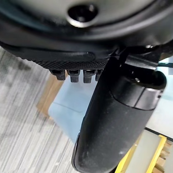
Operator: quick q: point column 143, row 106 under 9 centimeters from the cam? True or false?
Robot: True.
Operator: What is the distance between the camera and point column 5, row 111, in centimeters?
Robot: 60.7 centimeters.
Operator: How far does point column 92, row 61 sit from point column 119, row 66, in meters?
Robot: 0.029 meters.
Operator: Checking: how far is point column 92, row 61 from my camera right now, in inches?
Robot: 3.4 inches.
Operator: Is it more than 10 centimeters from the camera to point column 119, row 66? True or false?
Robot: False.
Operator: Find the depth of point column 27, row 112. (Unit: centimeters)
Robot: 70.7 centimeters.
